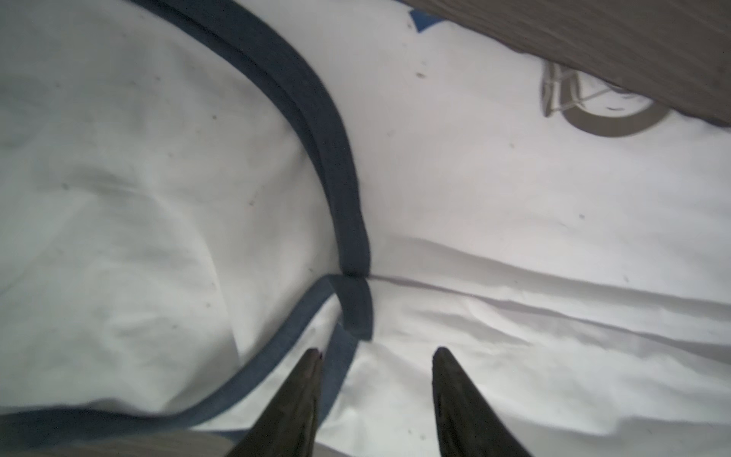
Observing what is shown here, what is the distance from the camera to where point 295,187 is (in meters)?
0.14

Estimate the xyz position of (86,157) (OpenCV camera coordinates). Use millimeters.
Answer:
(-136, -29, 123)

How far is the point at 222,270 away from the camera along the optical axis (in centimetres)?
13.6

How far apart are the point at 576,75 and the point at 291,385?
0.21 metres

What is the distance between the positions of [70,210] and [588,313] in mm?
290

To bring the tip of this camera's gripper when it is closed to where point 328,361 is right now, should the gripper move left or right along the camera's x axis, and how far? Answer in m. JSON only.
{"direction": "left", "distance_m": 0.023}

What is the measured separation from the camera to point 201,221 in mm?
132

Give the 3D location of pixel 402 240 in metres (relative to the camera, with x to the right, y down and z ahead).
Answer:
(0.020, 0.010, 0.150)

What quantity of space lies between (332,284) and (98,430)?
0.14 m

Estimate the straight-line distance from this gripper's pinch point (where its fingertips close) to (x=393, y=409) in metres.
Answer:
0.09

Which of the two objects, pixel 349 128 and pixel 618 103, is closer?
pixel 349 128

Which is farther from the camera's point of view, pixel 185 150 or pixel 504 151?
pixel 504 151

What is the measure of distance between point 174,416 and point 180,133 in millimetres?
142

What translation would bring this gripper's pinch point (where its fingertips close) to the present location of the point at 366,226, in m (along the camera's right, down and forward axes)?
(-0.001, -0.049, 0.052)

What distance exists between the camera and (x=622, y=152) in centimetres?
16.2

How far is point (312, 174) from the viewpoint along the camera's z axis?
14.1 centimetres

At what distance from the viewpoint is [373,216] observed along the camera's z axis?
14.7 cm

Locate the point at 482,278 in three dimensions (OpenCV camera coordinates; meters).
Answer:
(0.069, 0.032, 0.153)

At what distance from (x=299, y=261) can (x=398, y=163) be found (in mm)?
77

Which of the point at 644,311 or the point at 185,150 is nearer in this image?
the point at 185,150

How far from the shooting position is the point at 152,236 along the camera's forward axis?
0.13 m

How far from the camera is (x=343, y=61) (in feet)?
0.45

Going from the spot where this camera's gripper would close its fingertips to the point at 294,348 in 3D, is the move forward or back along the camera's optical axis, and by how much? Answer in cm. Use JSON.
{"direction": "forward", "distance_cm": 5.2}

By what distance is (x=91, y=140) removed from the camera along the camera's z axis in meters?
0.12
